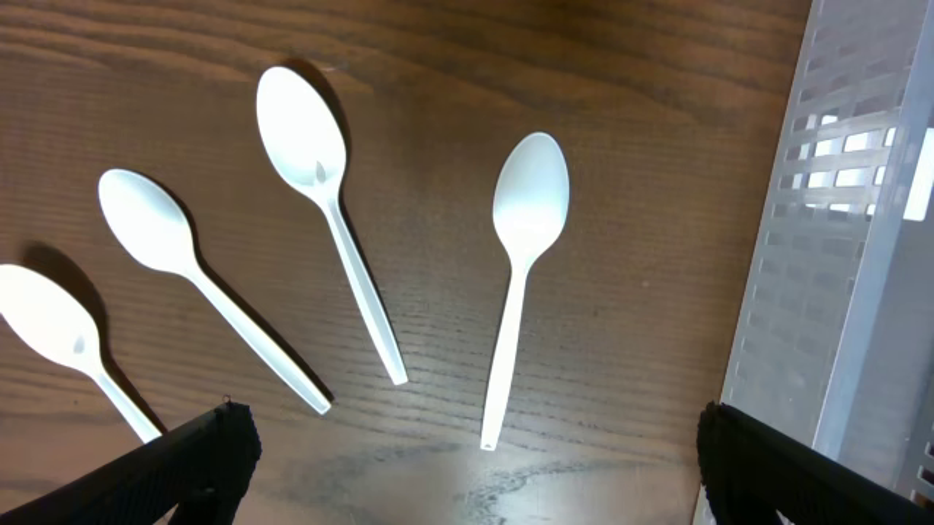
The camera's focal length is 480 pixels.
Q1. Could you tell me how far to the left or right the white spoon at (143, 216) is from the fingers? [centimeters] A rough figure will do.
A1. left: 17 centimeters

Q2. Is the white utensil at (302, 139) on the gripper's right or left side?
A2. left

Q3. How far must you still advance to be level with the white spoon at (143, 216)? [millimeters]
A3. 158 millimeters

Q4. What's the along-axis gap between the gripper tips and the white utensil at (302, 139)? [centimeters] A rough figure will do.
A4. 16 centimeters

